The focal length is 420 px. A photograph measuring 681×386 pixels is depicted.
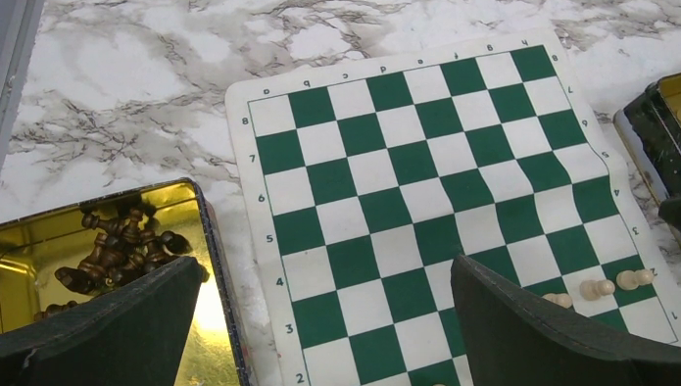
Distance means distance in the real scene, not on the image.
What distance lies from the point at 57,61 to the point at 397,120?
318 millimetres

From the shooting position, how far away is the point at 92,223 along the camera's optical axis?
0.32 meters

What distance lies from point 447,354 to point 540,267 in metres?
0.11

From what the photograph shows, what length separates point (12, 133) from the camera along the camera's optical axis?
0.37 metres

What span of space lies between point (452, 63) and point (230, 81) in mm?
211

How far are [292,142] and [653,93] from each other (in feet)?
1.01

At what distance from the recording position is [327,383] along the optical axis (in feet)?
1.02

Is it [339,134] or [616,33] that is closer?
[339,134]

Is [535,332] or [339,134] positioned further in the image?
[339,134]

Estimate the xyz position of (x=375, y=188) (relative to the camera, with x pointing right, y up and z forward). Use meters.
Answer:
(0.030, 0.003, 0.366)

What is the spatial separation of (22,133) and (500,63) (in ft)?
1.45

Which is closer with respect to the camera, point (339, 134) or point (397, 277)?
point (397, 277)

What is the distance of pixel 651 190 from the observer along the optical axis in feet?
1.24

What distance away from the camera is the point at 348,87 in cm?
39.9

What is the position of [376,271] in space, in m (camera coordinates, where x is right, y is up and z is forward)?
(0.029, -0.064, 0.342)

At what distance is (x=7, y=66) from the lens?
16.12 inches

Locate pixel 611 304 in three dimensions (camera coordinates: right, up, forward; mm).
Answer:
(224, -92, 342)

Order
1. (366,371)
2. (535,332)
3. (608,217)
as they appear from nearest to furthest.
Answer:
(535,332)
(366,371)
(608,217)

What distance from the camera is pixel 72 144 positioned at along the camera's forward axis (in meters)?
0.37

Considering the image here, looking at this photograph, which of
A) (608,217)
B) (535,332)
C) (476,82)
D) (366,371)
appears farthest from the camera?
(476,82)

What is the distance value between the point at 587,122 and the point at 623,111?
0.03 m

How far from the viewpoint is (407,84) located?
0.40 metres

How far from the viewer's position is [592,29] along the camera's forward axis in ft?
1.44
